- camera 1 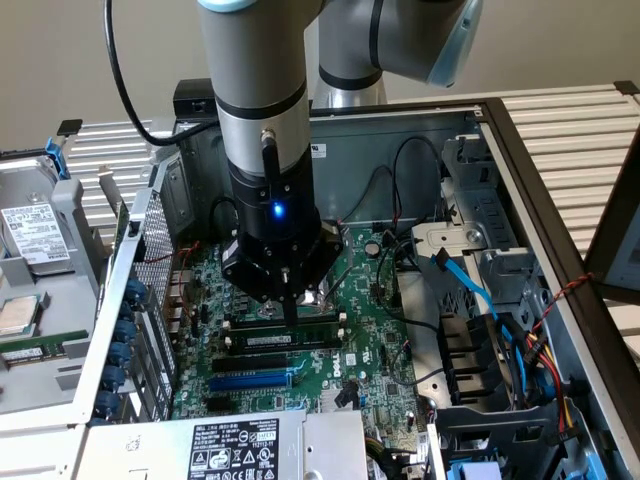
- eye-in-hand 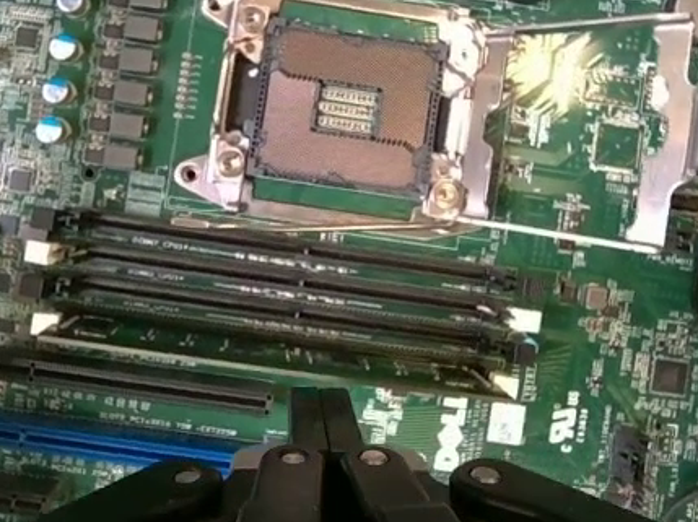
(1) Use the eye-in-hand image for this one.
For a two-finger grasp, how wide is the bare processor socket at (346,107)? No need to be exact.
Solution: Approx. 57 millimetres
